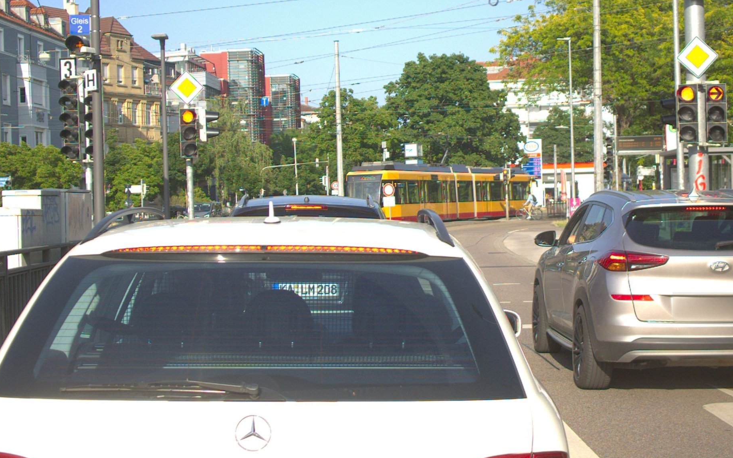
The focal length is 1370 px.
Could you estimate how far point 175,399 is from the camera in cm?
326

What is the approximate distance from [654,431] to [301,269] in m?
6.38

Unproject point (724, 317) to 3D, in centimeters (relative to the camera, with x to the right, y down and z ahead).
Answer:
(274, 68, 1052)

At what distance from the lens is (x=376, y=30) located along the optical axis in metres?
58.6

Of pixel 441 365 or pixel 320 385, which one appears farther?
pixel 441 365

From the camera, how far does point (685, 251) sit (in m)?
10.5

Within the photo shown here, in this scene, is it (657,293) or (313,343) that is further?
(657,293)

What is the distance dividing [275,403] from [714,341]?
7.62 metres

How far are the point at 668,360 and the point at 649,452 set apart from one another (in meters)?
1.92

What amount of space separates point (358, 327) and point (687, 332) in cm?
723

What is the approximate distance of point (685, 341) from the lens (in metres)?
10.4

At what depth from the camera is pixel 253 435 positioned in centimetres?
329

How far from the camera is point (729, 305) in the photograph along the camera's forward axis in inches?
415

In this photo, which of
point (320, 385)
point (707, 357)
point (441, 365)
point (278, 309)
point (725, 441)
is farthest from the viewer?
point (707, 357)

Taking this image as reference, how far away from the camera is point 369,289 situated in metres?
3.65

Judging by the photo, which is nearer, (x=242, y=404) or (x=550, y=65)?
(x=242, y=404)

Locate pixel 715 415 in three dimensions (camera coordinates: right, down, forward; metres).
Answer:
(2.54, 1.34, 9.98)

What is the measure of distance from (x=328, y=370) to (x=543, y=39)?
69.1 meters

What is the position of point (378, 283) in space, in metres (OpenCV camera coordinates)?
(0.03, 0.14, 3.67)

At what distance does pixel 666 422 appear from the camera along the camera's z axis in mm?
9687

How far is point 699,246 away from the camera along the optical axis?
10.4m

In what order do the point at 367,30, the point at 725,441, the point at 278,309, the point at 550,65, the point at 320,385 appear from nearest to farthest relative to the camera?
the point at 320,385
the point at 278,309
the point at 725,441
the point at 367,30
the point at 550,65

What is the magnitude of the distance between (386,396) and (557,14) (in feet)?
221
